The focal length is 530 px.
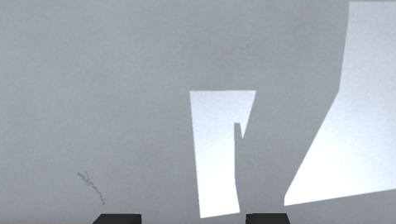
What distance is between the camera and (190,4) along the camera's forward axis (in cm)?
12.1

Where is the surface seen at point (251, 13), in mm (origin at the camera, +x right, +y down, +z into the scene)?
(12, -23, 120)

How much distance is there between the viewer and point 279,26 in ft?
0.395

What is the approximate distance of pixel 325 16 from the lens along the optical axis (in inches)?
4.68

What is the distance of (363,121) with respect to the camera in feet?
0.403

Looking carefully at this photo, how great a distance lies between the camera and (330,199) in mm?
127

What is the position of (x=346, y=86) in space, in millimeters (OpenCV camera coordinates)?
(35, -6, 122)

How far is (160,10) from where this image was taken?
0.401 feet

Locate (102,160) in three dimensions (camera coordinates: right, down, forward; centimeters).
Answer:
(-2.3, 1.2, 13.1)

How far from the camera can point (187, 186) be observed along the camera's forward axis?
0.130 meters

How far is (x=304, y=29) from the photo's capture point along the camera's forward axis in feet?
0.394

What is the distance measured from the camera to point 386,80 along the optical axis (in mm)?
120
